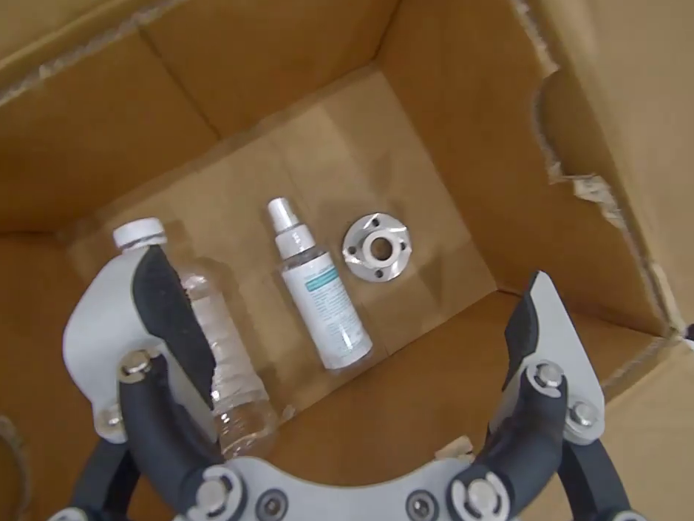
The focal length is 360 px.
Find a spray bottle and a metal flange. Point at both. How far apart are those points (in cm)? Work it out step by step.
Spray bottle: pixel (321, 299), depth: about 25.0 cm
Metal flange: pixel (376, 246), depth: about 28.8 cm
Offset in the image plane: about 5.7 cm
Depth offset = 28.8 - 25.0 = 3.8 cm
Straight-line distance = sqrt(offset in the image plane^2 + depth offset^2) = sqrt(5.7^2 + 3.8^2) = 6.9 cm
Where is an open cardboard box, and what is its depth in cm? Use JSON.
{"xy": [259, 49], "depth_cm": 18.5}
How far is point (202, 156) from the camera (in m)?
0.27
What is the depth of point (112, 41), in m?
0.12
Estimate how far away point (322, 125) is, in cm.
28.6
